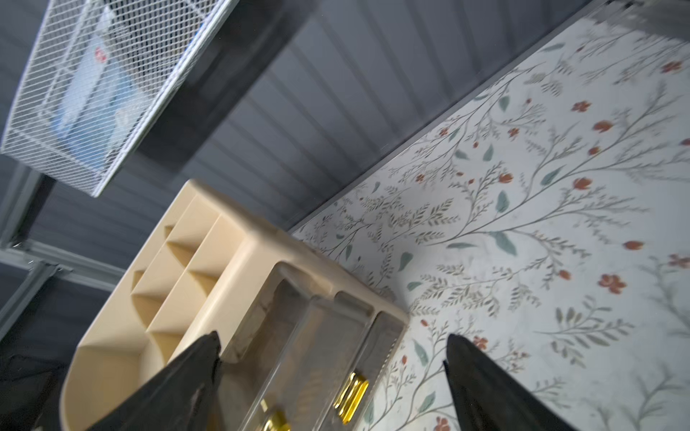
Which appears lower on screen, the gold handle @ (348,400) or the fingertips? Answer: the gold handle @ (348,400)
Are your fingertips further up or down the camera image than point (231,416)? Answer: up
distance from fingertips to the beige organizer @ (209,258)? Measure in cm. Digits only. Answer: 18.9
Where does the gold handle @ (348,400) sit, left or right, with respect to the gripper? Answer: right
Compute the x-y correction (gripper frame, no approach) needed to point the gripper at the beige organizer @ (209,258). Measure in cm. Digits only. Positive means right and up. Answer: [-12.5, -5.6]
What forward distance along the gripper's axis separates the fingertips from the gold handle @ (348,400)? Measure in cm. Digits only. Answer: 9.2
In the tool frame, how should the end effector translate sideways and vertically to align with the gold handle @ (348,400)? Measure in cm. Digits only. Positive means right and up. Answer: [1.4, -21.0]
